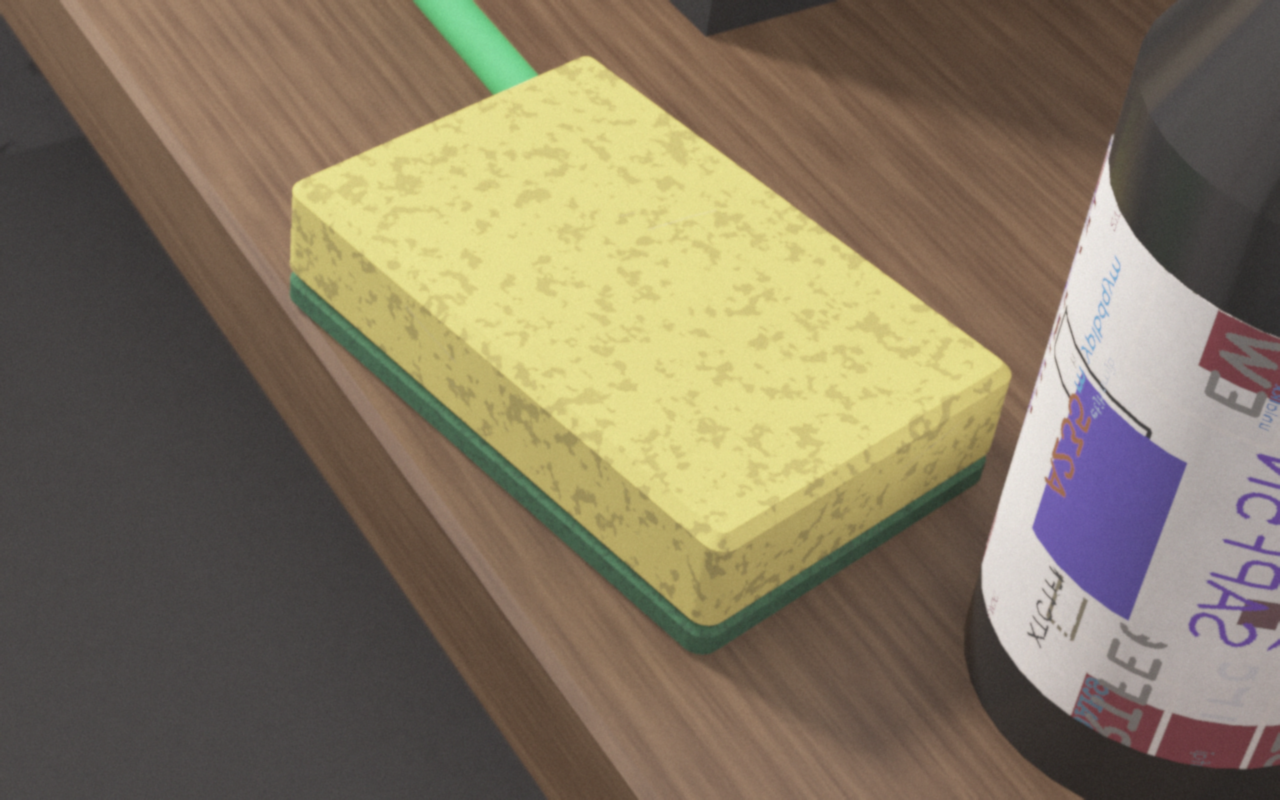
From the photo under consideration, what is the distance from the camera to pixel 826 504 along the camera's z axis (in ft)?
1.302

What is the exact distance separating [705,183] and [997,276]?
2.64 inches

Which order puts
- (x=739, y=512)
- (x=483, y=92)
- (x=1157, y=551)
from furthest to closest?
(x=483, y=92) → (x=739, y=512) → (x=1157, y=551)

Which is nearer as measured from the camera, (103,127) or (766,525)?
(766,525)

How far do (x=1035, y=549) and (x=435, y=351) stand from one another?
10.7cm

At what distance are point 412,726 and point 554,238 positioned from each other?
1.021 metres

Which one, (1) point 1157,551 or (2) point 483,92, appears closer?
(1) point 1157,551

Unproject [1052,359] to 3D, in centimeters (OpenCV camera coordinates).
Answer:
(6.0, -0.6, 36.5)

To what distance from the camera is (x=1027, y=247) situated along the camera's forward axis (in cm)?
48.6

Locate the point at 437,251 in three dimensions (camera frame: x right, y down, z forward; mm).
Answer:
(-34, -25, 423)

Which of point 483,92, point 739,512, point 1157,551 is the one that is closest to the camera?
point 1157,551

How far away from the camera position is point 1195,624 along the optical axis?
35.7 cm

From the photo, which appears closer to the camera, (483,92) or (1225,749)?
(1225,749)

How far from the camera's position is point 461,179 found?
438 millimetres

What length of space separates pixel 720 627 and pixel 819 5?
0.187 meters

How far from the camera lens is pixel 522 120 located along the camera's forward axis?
45.2cm

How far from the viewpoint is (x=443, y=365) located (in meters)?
0.418

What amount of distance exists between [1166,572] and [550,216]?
0.432 feet

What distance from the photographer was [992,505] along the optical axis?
0.433 meters

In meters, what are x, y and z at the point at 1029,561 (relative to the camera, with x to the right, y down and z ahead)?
(0.058, 0.024, 0.376)

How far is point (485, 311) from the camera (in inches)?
16.26

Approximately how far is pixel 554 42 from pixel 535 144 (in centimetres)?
7.5

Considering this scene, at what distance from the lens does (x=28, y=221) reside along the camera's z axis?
1698 mm
